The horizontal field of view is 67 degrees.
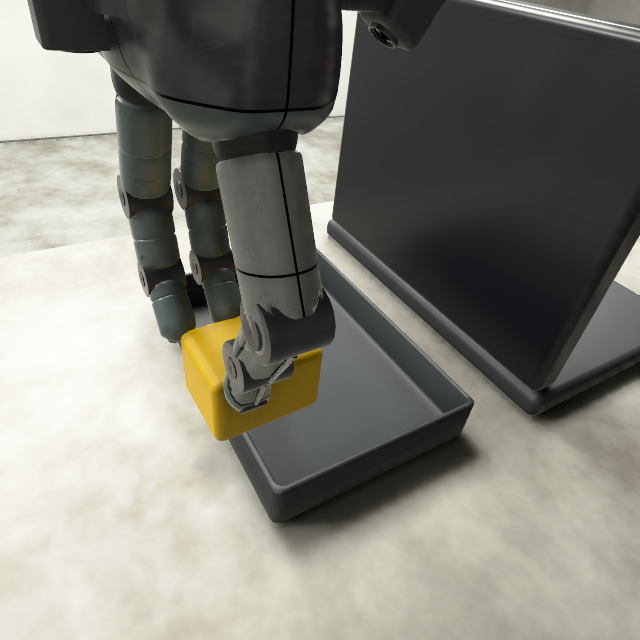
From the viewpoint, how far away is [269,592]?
1.199 feet

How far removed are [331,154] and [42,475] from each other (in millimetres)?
3390

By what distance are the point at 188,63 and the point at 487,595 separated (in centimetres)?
42.0

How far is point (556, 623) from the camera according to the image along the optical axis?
36.9 cm

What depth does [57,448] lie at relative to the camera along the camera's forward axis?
0.44 metres

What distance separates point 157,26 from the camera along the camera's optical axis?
98mm

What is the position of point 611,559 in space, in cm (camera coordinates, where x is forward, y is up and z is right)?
(41.3, -20.5, 24.9)

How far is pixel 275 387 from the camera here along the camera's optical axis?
0.643ft

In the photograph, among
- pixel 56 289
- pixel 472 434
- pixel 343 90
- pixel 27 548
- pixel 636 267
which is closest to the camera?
pixel 27 548

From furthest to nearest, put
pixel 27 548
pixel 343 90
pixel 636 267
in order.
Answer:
pixel 343 90 > pixel 636 267 > pixel 27 548

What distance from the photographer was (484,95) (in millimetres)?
471

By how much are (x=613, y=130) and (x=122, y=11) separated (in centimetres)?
39.5

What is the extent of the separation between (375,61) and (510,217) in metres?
0.27

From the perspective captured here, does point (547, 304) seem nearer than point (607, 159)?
No

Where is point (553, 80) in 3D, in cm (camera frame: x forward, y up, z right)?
(40.9, 20.3, 19.8)

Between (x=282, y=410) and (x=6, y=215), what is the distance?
9.013 feet

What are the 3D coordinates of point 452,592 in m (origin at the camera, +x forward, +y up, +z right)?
(0.379, -0.214, 0.104)

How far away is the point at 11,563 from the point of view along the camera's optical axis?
36.4 cm

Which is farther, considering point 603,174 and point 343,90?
point 343,90

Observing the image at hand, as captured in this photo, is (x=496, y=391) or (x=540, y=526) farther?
(x=496, y=391)

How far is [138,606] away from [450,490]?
276mm

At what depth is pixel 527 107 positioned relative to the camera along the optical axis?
0.43m

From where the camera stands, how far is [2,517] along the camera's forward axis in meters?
0.39
